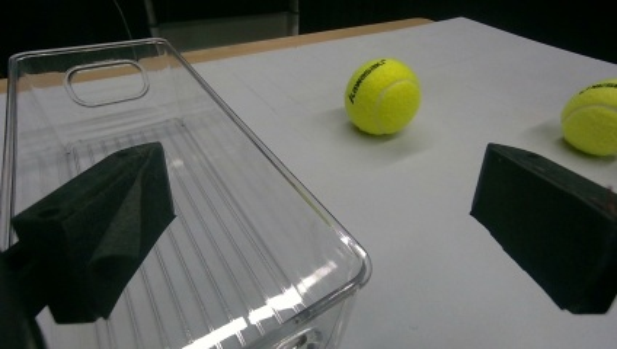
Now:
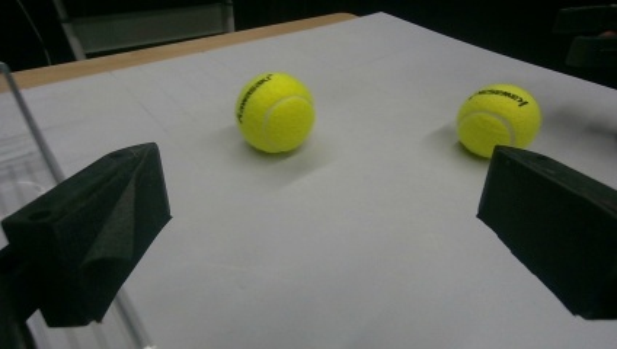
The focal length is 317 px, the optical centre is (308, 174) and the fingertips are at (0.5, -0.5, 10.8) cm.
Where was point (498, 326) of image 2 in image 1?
out of view
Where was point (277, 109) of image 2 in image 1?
[390, 90]
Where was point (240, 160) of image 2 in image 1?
[345, 139]
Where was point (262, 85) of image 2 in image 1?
[377, 68]
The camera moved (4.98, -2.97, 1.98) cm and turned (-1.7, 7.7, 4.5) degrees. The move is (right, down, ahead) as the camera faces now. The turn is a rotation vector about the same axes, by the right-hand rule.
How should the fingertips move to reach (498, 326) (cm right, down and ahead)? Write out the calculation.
Same point in image 1: out of view, so can't triangulate
Estimated depth ≈ 17.8 cm
Right of the camera = (x − centre x) × depth / focal length = (498 − 308) × 17.8 / 317 = 10.7 cm
Down from the camera = (y − centre y) × depth / focal length = (326 − 174) × 17.8 / 317 = 8.5 cm
Offset = (right, down, depth) − fingertips = (10.7, 8.5, 17.8) − (0.5, -0.5, 10.8) = (10.2, 9.0, 7.0) cm
Between the fingers? no
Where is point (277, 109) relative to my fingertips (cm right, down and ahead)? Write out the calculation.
Same point in image 1: (390, 90)
Lens distortion: small
With the camera's turn undone = (390, 90) rotated by (1.7, -7.7, -4.5) degrees = (339, 78)
Disparity in x = 339 − 277 = 62 px
Pixels from centre = 339 − 308 = 31 px
Depth = (focal length × move right − pixels from centre × move ahead) / disparity = (317 × 4.98 − 31 × 1.98) / 62 = (1578.66 − 61.38) / 62 = 1517.28 / 62 = 24.5 cm
Right of the camera = (x − centre x) × depth / focal length = (277 − 308) × 24.5 / 317 = -2.4 cm
Down from the camera = (y − centre y) × depth / focal length = (109 − 174) × 24.5 / 317 = -5.0 cm
Offset = (right, down, depth) − fingertips = (-2.4, -5.0, 24.5) − (0.5, -0.5, 10.8) = (-2.9, -4.5, 13.7) cm
Between the fingers? no
